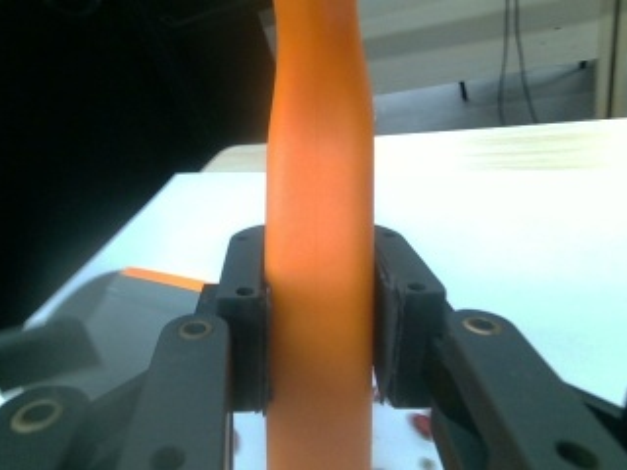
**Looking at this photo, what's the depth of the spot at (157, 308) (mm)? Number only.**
367

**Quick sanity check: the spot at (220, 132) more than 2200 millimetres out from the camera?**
nope

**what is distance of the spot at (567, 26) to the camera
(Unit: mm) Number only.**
1182

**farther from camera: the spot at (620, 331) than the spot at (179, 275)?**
nope

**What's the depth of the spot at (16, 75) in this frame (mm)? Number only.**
1022

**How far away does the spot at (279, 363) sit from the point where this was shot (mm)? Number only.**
85

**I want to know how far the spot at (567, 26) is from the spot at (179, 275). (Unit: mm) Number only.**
1259

